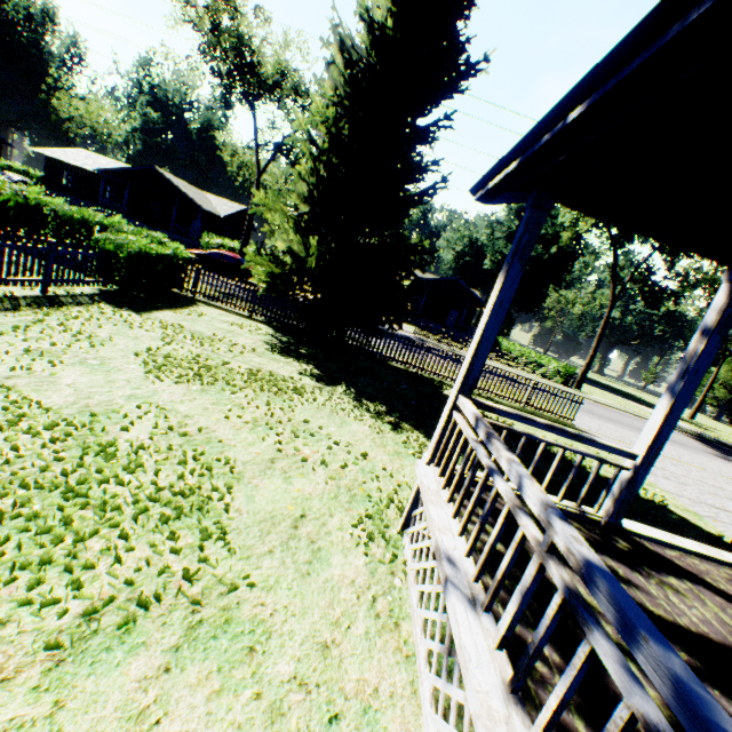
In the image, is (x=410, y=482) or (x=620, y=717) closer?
(x=620, y=717)

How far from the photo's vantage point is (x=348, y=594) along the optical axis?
371cm

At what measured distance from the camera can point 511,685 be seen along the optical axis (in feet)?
6.71

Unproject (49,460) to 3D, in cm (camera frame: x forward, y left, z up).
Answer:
(408, 353, -105)

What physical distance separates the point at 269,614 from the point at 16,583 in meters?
1.93

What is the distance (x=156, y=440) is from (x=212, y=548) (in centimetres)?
210

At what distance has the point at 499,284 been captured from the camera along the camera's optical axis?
4.23m

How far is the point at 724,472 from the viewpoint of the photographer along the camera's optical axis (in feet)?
57.8

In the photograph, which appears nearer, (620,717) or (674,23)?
(620,717)

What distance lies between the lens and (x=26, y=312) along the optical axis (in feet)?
25.9

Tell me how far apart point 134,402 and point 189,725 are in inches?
185

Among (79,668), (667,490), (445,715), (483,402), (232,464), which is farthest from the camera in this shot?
(667,490)

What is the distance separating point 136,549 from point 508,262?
4788 millimetres

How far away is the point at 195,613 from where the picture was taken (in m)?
3.02

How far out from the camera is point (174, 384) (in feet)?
22.7

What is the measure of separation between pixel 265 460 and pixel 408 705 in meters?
3.45

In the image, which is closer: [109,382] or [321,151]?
[109,382]

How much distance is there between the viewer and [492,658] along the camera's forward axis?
2.24 meters

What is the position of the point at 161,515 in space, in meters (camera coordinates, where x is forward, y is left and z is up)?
(3.78, 2.11, -1.54)

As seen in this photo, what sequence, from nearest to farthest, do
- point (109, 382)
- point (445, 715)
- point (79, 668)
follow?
1. point (79, 668)
2. point (445, 715)
3. point (109, 382)

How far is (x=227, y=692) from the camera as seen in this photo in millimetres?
2572

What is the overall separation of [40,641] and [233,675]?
4.35 ft

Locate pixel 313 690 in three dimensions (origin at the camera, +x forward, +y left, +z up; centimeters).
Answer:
(277, 39, -245)
